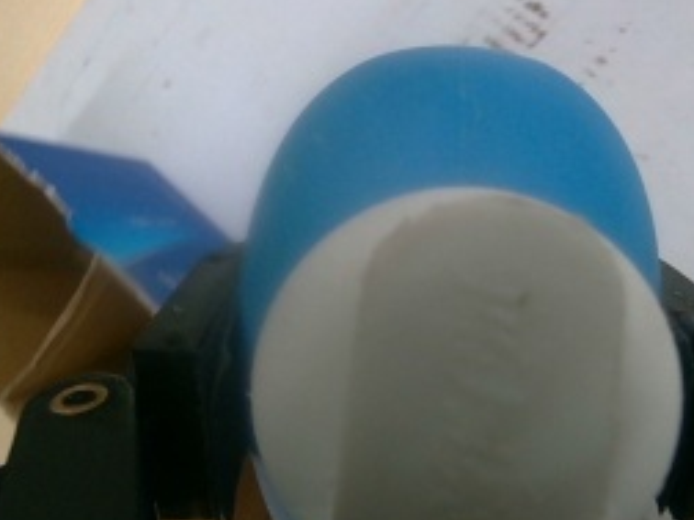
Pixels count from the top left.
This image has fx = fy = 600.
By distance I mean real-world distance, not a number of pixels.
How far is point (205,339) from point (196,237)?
33.4 centimetres

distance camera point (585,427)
6.2 centimetres

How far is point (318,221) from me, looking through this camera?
6.9 centimetres

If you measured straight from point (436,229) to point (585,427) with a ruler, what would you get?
2.6 centimetres

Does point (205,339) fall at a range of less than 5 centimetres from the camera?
no

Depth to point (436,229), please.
6.1 centimetres

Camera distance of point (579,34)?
38.5 centimetres

